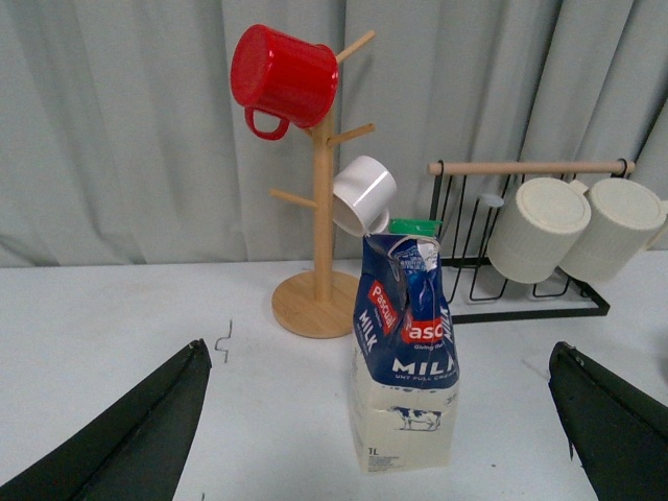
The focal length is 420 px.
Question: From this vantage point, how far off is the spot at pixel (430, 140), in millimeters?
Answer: 517

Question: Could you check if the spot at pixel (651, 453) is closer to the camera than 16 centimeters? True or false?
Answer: True.

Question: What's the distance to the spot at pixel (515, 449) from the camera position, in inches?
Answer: 14.2

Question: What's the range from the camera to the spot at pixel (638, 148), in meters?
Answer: 0.544

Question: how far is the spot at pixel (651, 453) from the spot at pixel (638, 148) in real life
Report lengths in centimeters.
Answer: 61.2

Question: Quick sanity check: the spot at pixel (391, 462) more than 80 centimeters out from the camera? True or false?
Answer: False.

